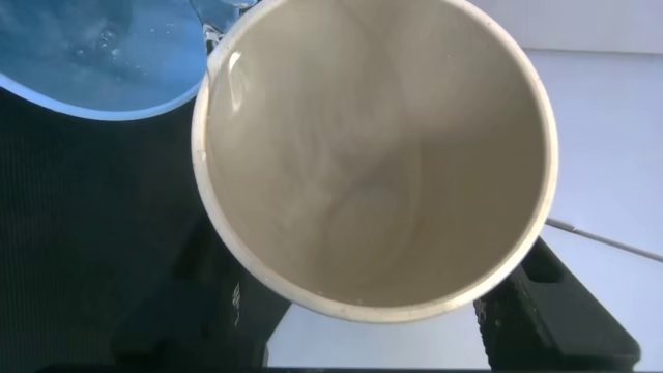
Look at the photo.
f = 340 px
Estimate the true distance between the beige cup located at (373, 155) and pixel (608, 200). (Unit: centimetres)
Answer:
Approx. 32.8 cm
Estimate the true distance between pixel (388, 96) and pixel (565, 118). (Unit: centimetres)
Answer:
Approx. 34.8 cm
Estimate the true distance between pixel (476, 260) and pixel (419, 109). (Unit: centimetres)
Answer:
Approx. 5.7 cm
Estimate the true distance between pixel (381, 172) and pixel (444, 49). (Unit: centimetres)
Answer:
Approx. 4.8 cm
